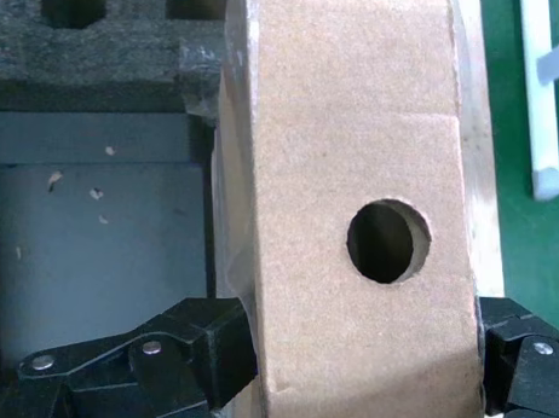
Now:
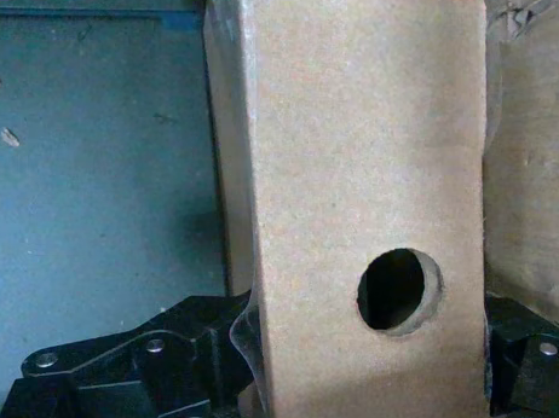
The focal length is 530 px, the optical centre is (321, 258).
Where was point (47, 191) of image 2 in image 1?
[118, 247]
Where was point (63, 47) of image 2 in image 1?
[133, 176]
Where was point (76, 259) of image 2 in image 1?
[129, 283]
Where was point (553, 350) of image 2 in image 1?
on the gripper
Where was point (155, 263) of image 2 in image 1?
[171, 289]
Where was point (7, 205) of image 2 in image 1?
[98, 253]
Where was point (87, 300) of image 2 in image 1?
[133, 306]
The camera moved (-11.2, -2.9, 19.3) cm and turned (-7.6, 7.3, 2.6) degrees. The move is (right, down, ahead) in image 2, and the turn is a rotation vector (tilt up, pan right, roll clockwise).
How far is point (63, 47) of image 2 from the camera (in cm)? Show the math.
Match in image 1: (133, 176)
Lens distortion: small
With the camera's turn undone = (133, 176) rotated by (7.6, -7.3, -2.6) degrees = (40, 106)
Parallax in y = 106 - 47 = 59 px
Pixels from centre = 106 - 258 = -152 px
Depth = (focal length * move down - pixels from centre * move ahead) / parallax = (530 * (-2.9) - (-152) * 19.3) / 59 = (-1537 - (-2933.6)) / 59 = 1396.6 / 59 = 23.7 cm
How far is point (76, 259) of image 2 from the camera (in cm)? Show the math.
Match in image 1: (129, 283)
Lens distortion: small
With the camera's turn undone = (129, 283) rotated by (7.6, -7.3, -2.6) degrees = (48, 223)
Parallax in y = 223 - 259 = -36 px
Pixels from centre = 223 - 258 = -35 px
Depth = (focal length * move down - pixels from centre * move ahead) / parallax = (530 * (-2.9) - (-35) * 19.3) / (-36) = (-1537 - (-675.5)) / (-36) = -861.5 / (-36) = 23.9 cm
